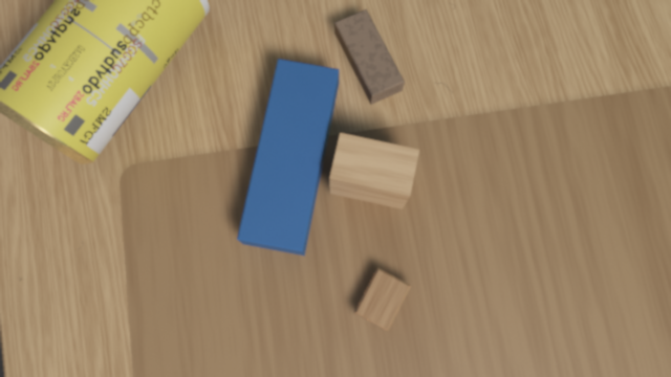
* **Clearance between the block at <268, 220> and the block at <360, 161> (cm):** 0.8 centimeters
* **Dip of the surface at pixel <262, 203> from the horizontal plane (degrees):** 0°
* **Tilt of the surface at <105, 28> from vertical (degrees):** 65°
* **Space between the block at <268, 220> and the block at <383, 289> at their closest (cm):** 4.0 centimeters
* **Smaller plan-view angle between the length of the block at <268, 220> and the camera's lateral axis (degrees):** 79°
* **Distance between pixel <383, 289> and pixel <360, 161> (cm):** 7.2 centimeters
